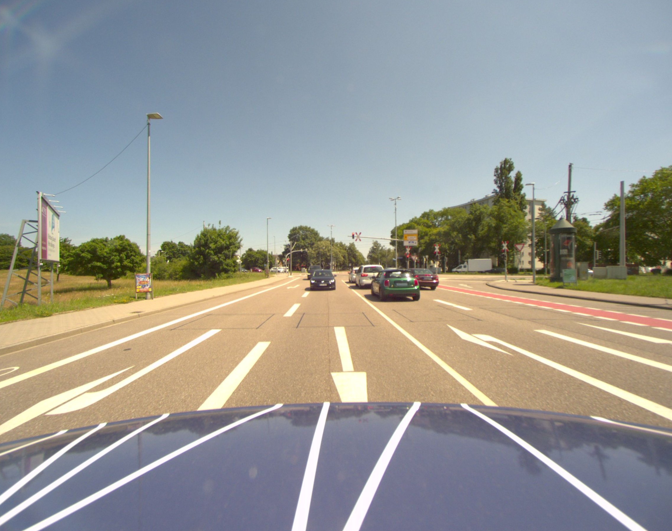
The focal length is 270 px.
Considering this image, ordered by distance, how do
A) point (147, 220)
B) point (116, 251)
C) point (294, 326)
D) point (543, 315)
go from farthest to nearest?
point (116, 251) → point (147, 220) → point (543, 315) → point (294, 326)

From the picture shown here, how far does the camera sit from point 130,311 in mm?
9669

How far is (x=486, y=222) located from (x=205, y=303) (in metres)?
61.3

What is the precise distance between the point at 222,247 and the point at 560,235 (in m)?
47.1

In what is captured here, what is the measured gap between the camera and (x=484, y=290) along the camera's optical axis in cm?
1968

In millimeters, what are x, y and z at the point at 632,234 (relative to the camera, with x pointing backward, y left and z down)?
(-53538, -56803, -5876)

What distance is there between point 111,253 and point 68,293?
6034mm

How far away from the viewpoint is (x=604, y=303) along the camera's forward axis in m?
12.8

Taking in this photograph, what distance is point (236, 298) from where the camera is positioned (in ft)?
49.9

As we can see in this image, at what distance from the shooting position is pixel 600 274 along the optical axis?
2460 cm

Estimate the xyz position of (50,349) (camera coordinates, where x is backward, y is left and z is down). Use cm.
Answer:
(-561, 625, 183)

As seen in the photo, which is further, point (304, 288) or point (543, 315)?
point (304, 288)

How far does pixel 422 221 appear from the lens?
78.4 meters

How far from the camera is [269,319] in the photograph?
28.5ft

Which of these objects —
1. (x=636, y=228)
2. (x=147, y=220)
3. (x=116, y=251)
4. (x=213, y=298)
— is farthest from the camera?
(x=636, y=228)

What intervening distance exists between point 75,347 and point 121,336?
933mm

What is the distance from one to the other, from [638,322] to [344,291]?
1287 centimetres

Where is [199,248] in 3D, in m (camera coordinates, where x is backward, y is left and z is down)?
(-50.39, 26.27, -3.28)

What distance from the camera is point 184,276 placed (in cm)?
5040

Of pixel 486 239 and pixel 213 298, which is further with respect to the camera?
pixel 486 239

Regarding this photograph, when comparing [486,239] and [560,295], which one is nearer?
[560,295]

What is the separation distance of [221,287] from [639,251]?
82817mm

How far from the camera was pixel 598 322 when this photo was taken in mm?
7987
